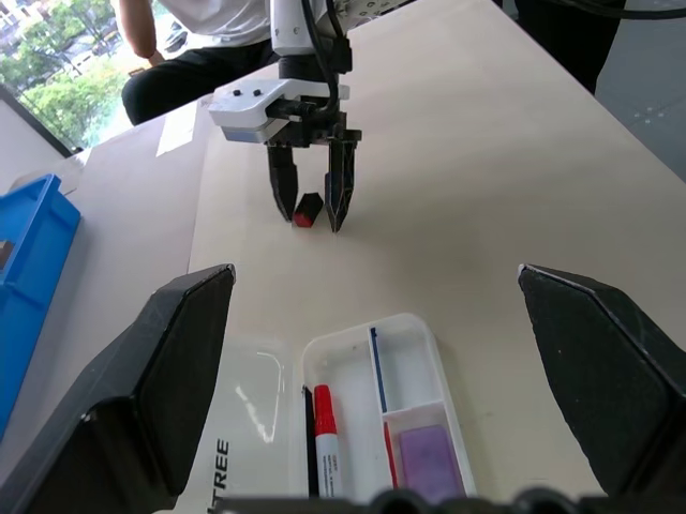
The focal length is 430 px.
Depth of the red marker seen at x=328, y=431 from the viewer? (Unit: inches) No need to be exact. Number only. 10
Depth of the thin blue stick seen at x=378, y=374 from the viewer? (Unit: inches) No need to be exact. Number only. 10
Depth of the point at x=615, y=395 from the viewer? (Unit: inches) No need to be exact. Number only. 3
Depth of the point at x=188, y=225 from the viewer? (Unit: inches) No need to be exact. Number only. 18
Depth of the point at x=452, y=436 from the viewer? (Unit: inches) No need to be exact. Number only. 9
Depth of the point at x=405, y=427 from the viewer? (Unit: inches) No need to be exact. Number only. 10
